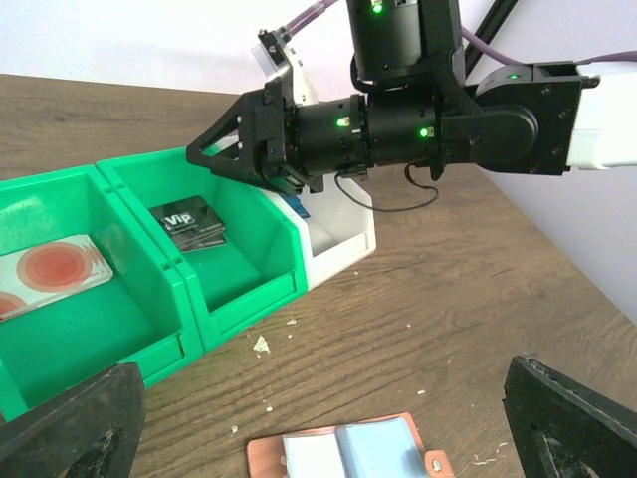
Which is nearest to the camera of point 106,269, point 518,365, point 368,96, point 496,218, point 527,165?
point 518,365

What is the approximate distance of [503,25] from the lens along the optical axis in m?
0.798

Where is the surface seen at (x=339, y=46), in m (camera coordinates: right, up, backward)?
(0.031, 0.351, -0.694)

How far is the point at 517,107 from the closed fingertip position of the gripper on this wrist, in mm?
209

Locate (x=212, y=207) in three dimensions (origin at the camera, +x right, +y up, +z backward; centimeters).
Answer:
(-12.2, 3.9, -43.4)

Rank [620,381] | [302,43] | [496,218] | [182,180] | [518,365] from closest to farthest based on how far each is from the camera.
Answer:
[518,365] < [182,180] < [620,381] < [302,43] < [496,218]

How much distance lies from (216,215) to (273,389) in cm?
19.5

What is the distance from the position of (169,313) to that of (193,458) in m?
0.107

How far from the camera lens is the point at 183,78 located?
0.604 metres

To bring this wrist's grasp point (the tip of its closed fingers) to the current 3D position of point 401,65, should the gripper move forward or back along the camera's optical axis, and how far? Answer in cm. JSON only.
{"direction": "forward", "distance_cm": 14.8}

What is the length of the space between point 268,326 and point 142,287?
121mm

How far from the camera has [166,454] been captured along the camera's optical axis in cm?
27.6

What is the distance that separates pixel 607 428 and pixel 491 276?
0.550 m

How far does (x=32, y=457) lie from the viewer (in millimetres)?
61

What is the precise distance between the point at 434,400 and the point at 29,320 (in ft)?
1.203

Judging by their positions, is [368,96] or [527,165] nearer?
[527,165]

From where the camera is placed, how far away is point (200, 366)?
32.7 centimetres

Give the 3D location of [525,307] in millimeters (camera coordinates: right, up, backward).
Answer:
(289, -92, -553)

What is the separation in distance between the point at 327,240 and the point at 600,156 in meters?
0.310

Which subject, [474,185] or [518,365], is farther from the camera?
[474,185]

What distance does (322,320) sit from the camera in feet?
1.337

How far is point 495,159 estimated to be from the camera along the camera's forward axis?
24.4 cm

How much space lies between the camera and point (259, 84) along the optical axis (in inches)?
26.56

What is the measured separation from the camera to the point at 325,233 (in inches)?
19.57

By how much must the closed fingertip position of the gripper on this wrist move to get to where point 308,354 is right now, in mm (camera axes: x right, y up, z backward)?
(-14, -72, -279)

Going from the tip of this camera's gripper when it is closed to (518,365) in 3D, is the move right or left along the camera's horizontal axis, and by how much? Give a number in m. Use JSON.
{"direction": "right", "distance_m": 0.045}

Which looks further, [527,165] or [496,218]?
[496,218]
